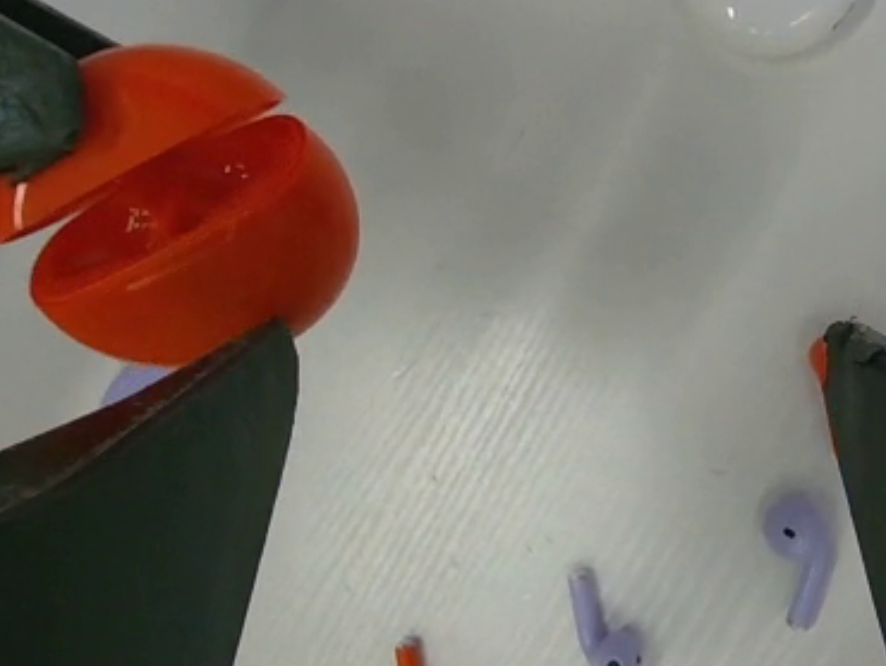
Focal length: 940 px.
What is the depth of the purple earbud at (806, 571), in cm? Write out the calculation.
Real size ≈ 3.0 cm
Edge pixels: (787, 497), (818, 615)
Apparent size = √((818 - 787)² + (615 - 497)²) = 122 px
Distance from the camera = focal length · real size / apparent size = 940 · 3.0 / 122 = 23.1 cm
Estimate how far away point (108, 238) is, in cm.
13.3
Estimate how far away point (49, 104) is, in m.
0.12
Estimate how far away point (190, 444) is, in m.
0.11
